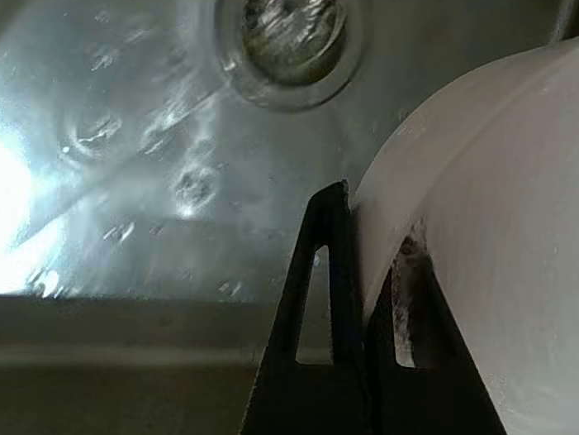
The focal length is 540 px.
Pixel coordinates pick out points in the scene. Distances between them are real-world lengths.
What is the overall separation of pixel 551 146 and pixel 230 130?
0.901 ft

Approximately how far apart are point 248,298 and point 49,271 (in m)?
0.149

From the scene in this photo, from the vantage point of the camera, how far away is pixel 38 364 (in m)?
0.378

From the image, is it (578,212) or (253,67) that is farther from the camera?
(253,67)

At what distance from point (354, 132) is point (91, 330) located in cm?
24.8

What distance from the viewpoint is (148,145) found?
1.215ft

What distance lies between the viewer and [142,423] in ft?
1.169

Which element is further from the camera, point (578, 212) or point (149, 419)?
point (149, 419)

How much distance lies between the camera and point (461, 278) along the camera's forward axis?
0.153 m

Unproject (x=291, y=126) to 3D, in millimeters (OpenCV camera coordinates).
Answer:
(2, -67, 403)

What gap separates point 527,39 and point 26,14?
1.235ft

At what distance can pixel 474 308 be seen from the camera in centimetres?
15.5

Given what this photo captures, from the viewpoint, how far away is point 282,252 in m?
0.433

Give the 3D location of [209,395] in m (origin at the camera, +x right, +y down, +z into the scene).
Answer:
(-0.059, 0.132, 0.396)

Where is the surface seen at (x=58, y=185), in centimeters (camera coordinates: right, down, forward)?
(-15.2, -2.1, 35.6)

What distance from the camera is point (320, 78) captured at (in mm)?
401

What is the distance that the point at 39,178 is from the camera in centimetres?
35.1

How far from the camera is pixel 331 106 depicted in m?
0.410

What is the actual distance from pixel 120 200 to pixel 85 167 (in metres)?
0.032

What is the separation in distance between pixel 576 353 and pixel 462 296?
0.137 feet
